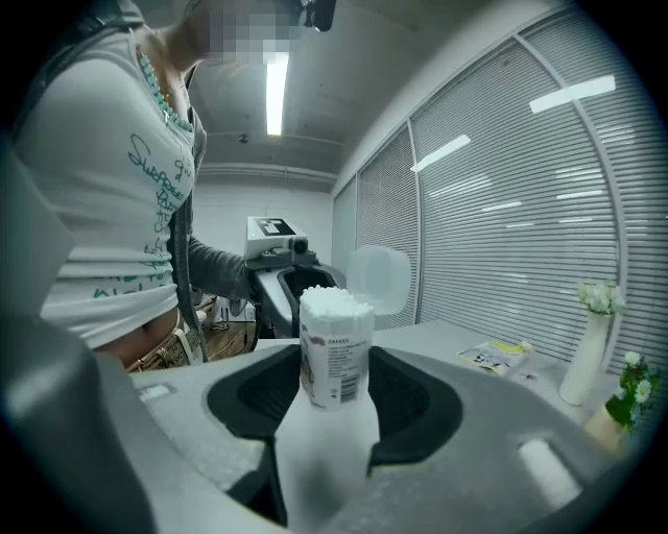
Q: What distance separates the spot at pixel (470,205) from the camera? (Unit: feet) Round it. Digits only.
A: 2
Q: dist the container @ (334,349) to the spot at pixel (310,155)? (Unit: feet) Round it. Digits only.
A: 13
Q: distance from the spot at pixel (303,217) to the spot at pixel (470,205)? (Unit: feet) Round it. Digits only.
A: 10
